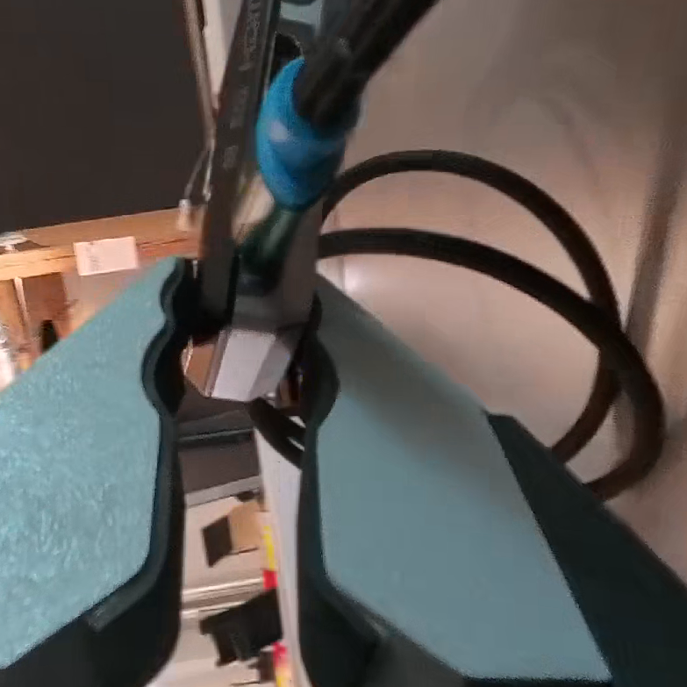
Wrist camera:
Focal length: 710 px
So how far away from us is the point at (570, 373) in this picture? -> 9.8in
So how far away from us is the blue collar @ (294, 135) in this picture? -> 3.3in
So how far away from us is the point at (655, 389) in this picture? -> 7.5in
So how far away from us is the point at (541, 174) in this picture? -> 9.7in
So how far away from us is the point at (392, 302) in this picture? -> 18.9in
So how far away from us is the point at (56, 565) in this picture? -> 2.8in
